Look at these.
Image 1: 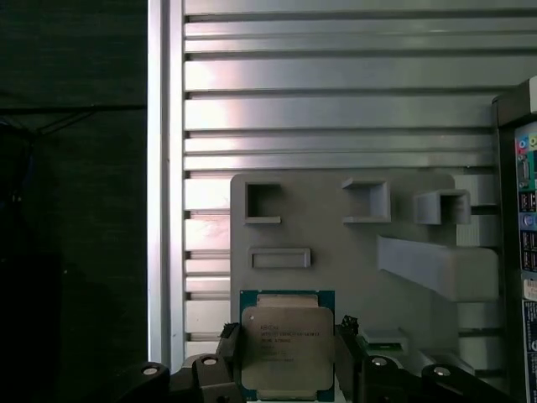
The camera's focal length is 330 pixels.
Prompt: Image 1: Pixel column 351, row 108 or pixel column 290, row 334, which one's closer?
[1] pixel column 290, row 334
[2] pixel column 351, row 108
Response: 1

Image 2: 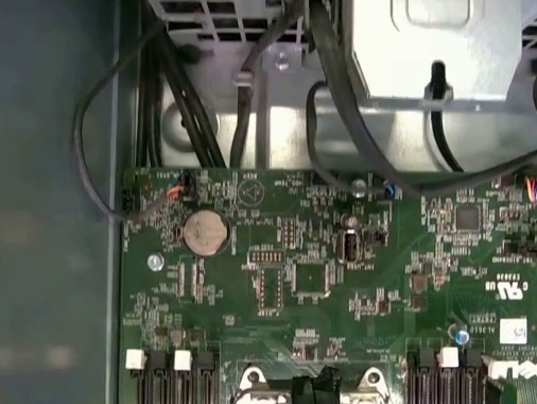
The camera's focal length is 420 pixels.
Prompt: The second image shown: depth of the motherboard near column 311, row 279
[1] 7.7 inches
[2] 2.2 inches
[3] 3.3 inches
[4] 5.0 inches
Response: 1

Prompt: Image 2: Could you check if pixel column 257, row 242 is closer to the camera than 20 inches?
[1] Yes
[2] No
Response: 1

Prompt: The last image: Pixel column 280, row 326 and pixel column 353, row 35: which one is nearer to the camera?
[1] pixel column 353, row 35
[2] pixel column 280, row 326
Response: 1

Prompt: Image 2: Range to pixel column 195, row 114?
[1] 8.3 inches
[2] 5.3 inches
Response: 1

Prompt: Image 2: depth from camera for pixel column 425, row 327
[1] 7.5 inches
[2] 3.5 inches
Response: 1

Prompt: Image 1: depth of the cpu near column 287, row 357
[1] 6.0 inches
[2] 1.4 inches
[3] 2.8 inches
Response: 1

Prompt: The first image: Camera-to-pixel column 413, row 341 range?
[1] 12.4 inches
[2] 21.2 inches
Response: 1

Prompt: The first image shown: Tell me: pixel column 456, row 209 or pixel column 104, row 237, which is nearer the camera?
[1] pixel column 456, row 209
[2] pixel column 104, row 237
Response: 1

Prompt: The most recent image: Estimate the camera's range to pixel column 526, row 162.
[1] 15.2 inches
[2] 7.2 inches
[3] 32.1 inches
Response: 2

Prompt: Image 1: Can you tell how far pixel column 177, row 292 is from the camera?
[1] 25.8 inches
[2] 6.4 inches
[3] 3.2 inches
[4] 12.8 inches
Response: 4

